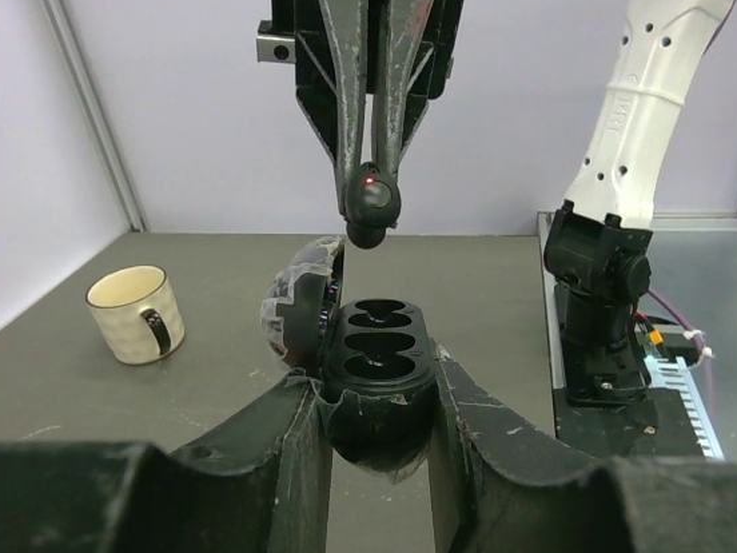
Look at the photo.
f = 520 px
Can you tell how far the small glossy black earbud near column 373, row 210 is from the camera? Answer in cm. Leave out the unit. 14.8
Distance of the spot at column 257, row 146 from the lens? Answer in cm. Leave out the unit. 86.3
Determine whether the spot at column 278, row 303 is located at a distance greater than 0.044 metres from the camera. yes
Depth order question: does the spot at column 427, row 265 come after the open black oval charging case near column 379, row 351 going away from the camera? yes
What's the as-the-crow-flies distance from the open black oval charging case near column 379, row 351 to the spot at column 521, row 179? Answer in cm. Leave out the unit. 72.8
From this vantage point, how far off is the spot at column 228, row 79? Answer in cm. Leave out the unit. 81.4
